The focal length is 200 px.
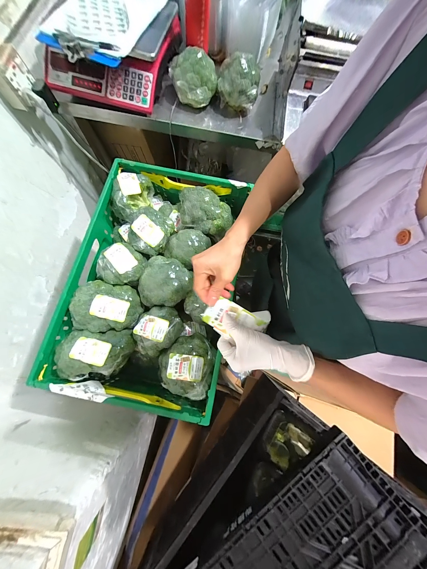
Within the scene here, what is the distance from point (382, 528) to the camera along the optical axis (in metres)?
0.370

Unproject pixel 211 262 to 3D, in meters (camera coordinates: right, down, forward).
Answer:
(-0.003, -0.033, 0.296)

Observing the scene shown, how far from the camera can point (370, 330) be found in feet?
0.644

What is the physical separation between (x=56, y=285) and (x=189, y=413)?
0.660 meters

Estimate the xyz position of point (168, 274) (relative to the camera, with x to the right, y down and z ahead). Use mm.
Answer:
(-105, -22, 466)

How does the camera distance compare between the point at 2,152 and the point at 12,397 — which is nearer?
the point at 2,152

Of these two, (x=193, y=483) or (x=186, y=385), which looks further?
(x=193, y=483)

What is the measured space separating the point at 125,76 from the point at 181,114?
0.504 ft

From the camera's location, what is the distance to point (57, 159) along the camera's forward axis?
0.643 m

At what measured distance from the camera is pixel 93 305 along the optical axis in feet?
1.479

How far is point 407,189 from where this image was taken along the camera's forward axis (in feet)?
0.531

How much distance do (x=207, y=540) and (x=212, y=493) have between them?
18.4 centimetres

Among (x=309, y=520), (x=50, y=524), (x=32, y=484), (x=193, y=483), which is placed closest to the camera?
(x=50, y=524)

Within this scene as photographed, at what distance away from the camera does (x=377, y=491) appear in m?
0.387

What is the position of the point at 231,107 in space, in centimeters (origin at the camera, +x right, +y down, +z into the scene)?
(5.2, -50.9, 57.2)

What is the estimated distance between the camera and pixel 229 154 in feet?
3.319

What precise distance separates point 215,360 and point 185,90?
2.310 ft

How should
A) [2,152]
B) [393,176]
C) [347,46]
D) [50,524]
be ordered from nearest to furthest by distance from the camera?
1. [393,176]
2. [50,524]
3. [347,46]
4. [2,152]

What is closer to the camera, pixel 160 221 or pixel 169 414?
pixel 169 414

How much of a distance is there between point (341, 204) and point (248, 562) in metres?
0.646

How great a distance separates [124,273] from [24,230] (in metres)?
0.369

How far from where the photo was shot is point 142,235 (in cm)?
49.7

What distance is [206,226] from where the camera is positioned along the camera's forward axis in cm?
53.9
